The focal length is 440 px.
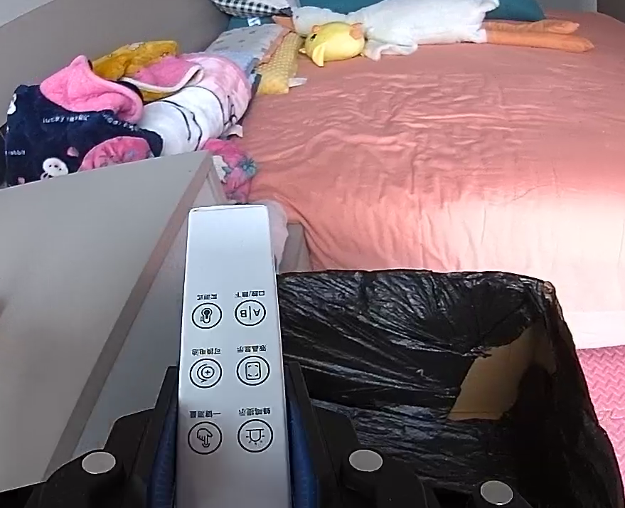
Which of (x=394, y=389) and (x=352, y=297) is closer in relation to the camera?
(x=352, y=297)

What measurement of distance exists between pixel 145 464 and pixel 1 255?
41.0cm

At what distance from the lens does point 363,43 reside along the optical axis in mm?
1331

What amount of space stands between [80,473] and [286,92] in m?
1.247

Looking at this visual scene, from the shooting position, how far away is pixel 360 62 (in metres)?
1.311

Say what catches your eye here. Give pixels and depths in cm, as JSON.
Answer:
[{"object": "pink sheet", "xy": [518, 163], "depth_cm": 80.8}, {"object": "long white thermometer box", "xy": [230, 362], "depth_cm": 10.4}]

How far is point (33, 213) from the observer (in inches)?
16.17

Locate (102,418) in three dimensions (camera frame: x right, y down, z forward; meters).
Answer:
(-0.133, 0.107, 0.245)

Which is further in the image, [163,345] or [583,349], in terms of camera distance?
[583,349]

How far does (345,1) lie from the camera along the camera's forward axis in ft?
4.955

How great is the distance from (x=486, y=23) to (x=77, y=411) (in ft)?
5.406

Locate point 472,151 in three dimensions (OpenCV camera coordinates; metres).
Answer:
(0.342, -0.212, 0.861)

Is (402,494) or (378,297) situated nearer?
(402,494)

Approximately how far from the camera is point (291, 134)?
0.999 m

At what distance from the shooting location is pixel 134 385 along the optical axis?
0.933 ft

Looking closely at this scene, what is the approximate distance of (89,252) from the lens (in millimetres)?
336

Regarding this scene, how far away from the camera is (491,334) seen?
37.5 centimetres

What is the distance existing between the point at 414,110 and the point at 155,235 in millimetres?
853
